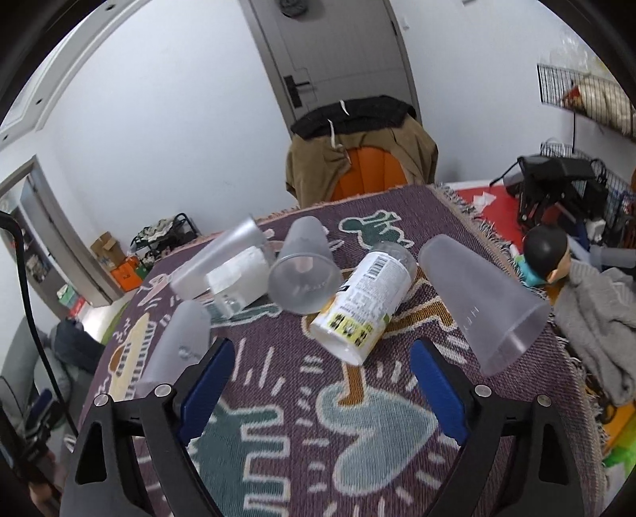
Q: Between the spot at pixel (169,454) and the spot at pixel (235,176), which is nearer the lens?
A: The spot at pixel (169,454).
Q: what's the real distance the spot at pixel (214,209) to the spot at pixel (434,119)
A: Approx. 1675 mm.
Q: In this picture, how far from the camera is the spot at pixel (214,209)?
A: Approx. 1743 mm.
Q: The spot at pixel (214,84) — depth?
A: Approx. 1113 mm.
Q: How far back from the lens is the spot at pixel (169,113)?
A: Approx. 1190 mm.
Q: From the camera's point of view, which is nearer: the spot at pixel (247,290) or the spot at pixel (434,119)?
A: The spot at pixel (247,290).
